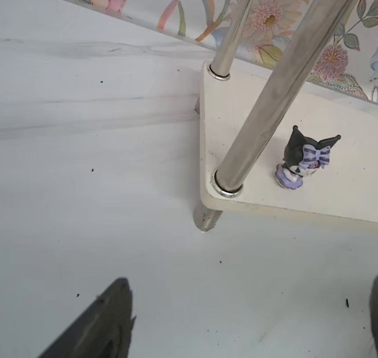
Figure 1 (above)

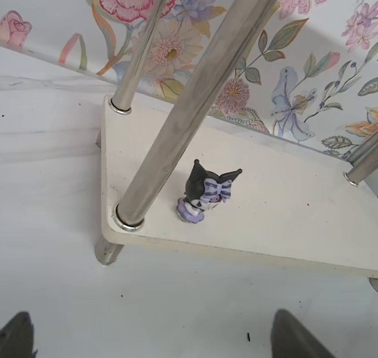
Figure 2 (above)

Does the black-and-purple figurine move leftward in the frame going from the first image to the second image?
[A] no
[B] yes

[B]

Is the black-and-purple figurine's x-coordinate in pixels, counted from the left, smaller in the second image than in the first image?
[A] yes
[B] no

[A]

